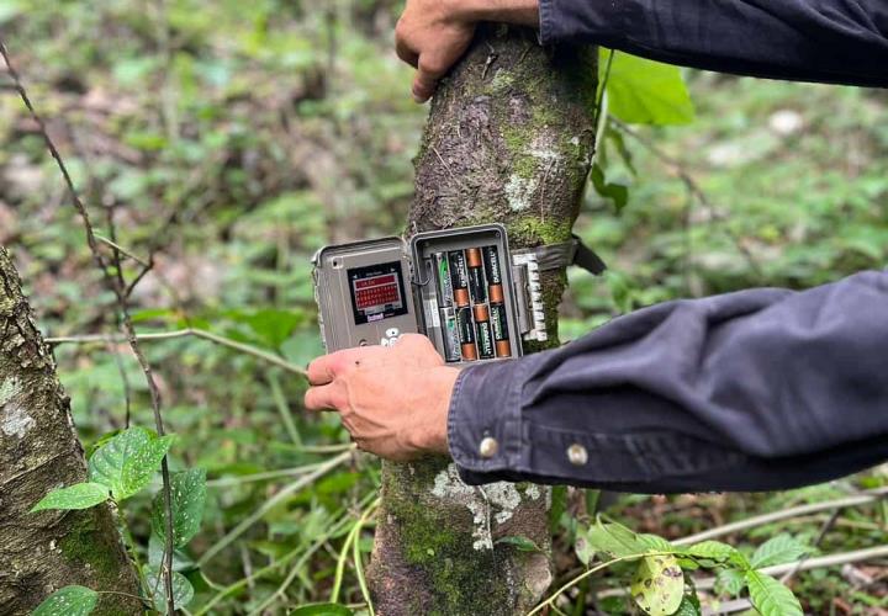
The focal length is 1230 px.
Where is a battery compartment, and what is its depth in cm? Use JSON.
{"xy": [466, 293], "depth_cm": 110.8}
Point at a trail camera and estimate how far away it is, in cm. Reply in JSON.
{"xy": [432, 293], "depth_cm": 111.9}
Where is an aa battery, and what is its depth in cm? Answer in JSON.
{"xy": [493, 274], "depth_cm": 110.3}
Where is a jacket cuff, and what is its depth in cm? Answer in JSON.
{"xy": [490, 417], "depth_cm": 93.1}
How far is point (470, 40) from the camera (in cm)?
111.7
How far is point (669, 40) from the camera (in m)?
1.095
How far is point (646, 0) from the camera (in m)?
1.081
